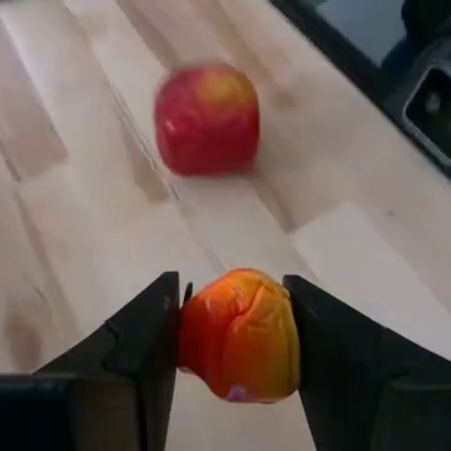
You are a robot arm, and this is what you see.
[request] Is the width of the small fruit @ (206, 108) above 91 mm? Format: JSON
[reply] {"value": false}
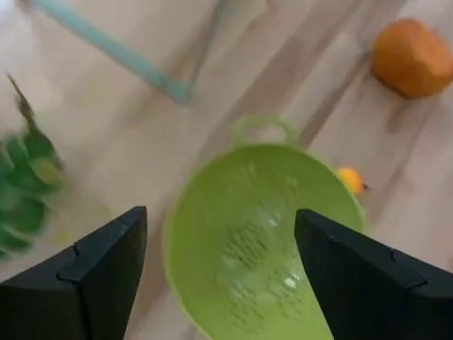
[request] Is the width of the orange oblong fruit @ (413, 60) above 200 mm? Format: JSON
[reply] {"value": false}
